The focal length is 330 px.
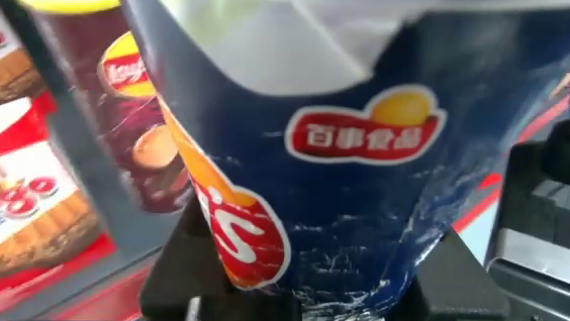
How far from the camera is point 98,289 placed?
0.805 ft

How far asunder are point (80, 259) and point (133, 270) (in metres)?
0.039

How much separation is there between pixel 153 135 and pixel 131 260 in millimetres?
109

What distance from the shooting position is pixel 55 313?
23.2 centimetres

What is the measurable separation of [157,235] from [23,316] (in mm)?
103

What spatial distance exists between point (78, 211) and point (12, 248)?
1.63 inches

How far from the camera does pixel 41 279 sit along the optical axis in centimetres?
22.9

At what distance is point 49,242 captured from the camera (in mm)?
214

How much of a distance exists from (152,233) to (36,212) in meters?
0.095

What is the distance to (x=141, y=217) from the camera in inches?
11.15

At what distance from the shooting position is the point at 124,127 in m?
0.208

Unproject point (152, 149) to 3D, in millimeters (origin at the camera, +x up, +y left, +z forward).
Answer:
(7, 92, 227)

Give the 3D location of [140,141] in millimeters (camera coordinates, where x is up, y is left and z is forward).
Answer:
(13, 97, 219)

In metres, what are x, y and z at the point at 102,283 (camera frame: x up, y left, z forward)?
(-0.093, 0.139, 0.248)

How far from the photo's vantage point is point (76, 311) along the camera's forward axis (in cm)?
23.5

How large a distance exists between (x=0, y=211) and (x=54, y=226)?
3.3cm

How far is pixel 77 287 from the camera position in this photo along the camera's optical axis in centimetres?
24.3

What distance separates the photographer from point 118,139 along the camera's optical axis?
0.214m
